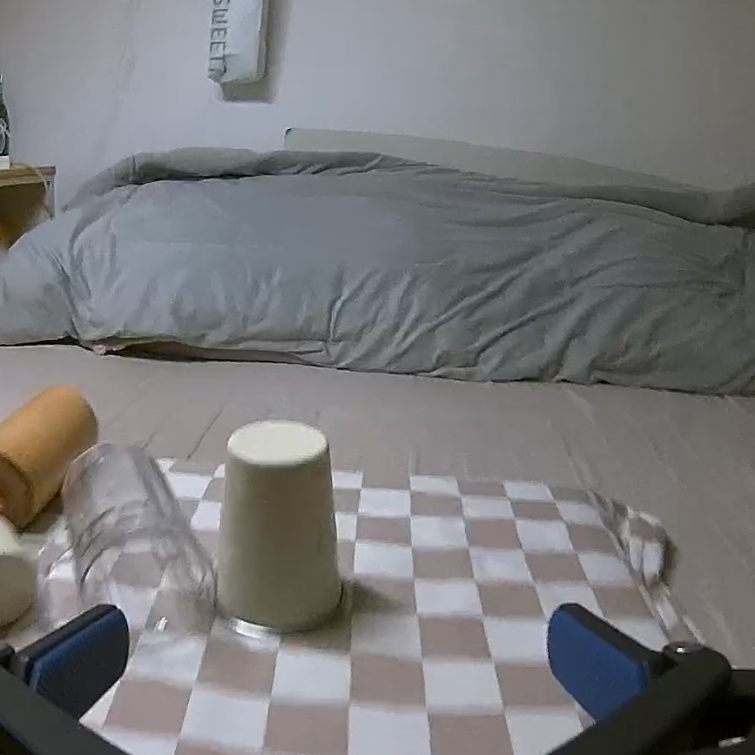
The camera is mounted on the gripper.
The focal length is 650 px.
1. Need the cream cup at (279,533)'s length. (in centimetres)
~12.2 cm
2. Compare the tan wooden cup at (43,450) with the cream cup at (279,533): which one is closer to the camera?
the cream cup
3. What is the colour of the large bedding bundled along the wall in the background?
The bedding is grey.
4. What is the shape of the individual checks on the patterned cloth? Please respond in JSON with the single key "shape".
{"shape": "square"}
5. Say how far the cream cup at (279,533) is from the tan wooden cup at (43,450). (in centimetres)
~21.0 cm
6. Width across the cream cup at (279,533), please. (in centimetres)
~6.4 cm
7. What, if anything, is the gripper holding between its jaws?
The gripper is not holding anything between its jaws.
